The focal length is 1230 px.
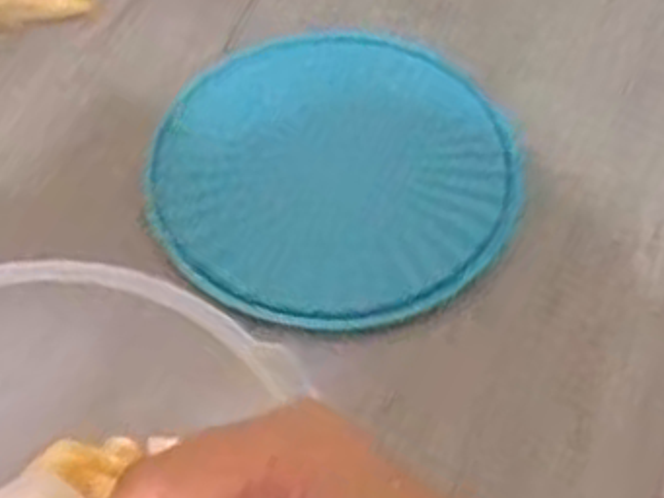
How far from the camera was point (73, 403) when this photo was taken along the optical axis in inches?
24.19

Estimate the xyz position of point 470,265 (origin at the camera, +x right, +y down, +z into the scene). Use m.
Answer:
(0.073, 0.009, 0.658)

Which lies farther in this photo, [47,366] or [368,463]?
[47,366]

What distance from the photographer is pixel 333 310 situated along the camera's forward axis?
647 millimetres

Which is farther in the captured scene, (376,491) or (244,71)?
(244,71)

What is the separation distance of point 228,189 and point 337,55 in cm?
11.2

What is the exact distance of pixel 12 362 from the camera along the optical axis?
623 millimetres

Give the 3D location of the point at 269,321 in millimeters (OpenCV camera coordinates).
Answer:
(-33, 38, 648)

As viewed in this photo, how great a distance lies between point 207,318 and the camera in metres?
0.443

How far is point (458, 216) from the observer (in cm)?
66.9

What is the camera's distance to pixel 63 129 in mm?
733

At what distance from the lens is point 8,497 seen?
50.1 cm

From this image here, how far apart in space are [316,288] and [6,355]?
0.163 metres

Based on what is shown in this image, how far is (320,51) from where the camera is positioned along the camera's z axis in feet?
2.372

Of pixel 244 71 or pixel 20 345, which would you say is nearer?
pixel 20 345

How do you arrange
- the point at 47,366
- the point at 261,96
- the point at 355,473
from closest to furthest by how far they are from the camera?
the point at 355,473 < the point at 47,366 < the point at 261,96

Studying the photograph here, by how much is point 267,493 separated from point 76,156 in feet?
1.574

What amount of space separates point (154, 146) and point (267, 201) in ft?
0.254

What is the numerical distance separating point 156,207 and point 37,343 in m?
0.103

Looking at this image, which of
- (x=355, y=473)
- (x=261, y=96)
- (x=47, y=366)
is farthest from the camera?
(x=261, y=96)

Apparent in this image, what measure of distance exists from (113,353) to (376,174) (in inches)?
6.95

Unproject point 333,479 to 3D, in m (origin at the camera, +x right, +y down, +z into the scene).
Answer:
(0.000, 0.052, 0.285)

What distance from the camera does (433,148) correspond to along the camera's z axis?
0.690 meters
